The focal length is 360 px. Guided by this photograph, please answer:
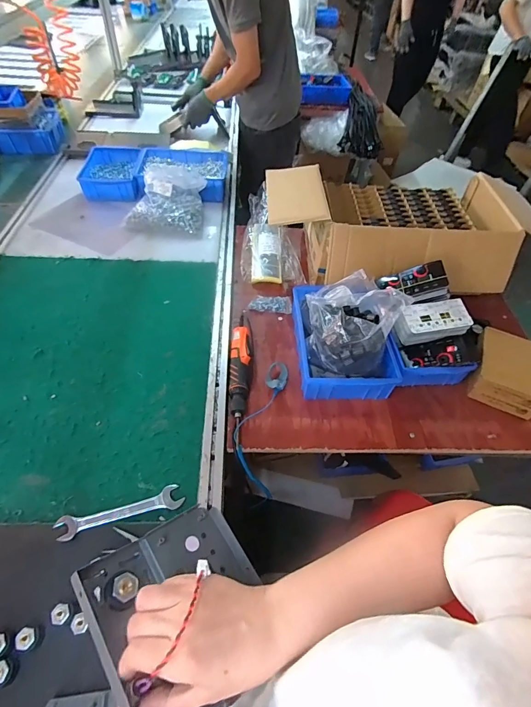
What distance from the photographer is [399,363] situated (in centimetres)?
78.4

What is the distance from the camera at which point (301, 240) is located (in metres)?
1.16

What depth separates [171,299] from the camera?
91.1cm

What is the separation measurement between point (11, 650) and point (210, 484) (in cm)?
32.7

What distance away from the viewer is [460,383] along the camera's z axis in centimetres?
82.0

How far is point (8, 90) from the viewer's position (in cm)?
129.3

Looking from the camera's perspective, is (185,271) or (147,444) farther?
(185,271)

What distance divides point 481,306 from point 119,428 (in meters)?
0.97

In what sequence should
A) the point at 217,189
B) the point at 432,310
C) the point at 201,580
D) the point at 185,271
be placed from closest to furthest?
the point at 201,580
the point at 432,310
the point at 185,271
the point at 217,189

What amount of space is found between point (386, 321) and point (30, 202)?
114.0 centimetres

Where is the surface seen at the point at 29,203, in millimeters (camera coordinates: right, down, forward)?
(-741, -471, 1135)

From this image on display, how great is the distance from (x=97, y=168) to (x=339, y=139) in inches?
53.39

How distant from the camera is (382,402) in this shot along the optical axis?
79.2cm

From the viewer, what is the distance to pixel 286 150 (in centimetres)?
143.6

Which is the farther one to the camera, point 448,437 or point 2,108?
point 2,108

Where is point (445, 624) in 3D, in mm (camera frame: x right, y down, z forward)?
(110, 167, 222)

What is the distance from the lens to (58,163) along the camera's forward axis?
128.5 cm

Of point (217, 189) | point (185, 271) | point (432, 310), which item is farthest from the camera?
point (217, 189)

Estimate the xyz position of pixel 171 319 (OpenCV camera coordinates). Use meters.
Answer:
(-0.224, -0.081, 0.865)

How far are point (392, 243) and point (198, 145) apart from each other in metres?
0.90

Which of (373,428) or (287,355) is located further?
(287,355)

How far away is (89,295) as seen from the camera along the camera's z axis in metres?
0.90

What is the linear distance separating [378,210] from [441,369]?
19.32 inches
